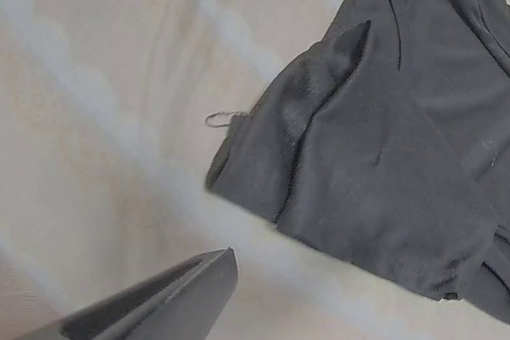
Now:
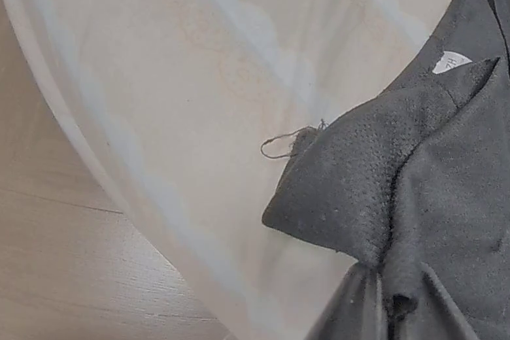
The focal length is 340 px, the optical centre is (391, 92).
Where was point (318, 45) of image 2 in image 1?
[160, 103]
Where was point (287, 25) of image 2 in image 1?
[125, 85]
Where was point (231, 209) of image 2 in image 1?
[101, 286]
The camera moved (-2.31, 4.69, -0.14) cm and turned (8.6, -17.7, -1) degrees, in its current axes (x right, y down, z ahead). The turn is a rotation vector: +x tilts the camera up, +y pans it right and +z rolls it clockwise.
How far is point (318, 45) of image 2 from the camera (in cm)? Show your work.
In image 1: (160, 103)
Lens distortion: too large to triangulate
Estimated depth ≈ 15.5 cm
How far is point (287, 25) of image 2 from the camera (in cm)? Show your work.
In image 1: (125, 85)
Lens distortion: too large to triangulate
Estimated depth ≈ 15.2 cm
